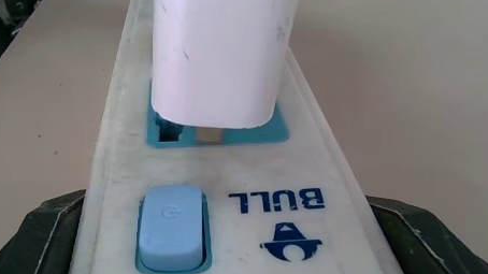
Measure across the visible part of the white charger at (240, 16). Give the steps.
Actual span: about 2.3 cm
Endpoints: (154, 15), (294, 17)
Span in the image = sqrt((294 - 154)^2 + (17 - 15)^2) = 140 px
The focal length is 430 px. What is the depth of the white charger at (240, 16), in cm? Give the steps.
Depth = focal length * actual span / span in the image = 430 * 2.3 / 140 = 7.1 cm
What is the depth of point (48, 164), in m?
0.149
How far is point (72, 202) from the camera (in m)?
0.085
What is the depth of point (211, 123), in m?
0.083
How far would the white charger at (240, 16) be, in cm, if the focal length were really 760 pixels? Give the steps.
Depth = focal length * actual span / span in the image = 760 * 2.3 / 140 = 12.5 cm
